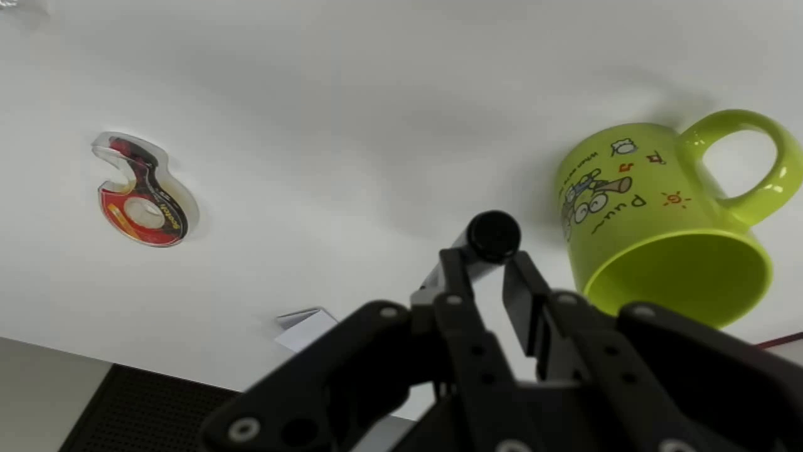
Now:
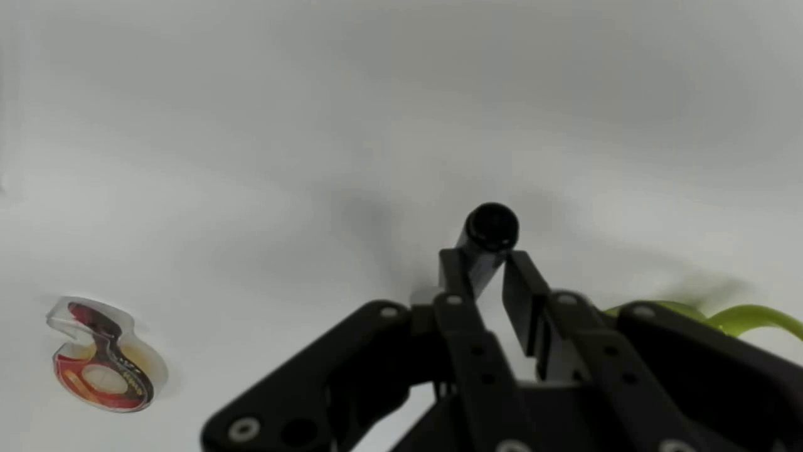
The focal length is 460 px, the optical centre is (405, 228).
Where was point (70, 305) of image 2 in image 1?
[111, 138]
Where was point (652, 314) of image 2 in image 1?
on the gripper
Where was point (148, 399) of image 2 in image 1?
[182, 235]
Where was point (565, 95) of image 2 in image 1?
out of view
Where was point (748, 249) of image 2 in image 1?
[727, 69]
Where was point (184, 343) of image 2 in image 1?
[213, 178]
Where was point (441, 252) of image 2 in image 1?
on the gripper
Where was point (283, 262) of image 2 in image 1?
[304, 88]
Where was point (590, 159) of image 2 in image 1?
out of view
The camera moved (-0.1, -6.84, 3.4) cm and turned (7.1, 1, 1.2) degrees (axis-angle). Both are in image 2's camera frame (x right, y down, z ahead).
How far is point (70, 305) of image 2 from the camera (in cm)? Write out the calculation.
In image 1: (111, 138)
Lens distortion: small
With the camera's turn undone = (111, 138) rotated by (-7.1, -1, -1.2) degrees = (103, 202)
Shift in y = 202 - 305 = -103 px
Pixels from centre = 202 - 228 = -26 px
Depth = (focal length * move down - pixels from centre * move ahead) / shift = (460 * (-6.84) - (-26) * 3.4) / (-103) = (-3146.4 - (-88.4)) / (-103) = -3058 / (-103) = 29.7 cm
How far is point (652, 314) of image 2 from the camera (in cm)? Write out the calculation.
In image 1: it moves with the camera, so can't triangulate
Depth: about 11.8 cm
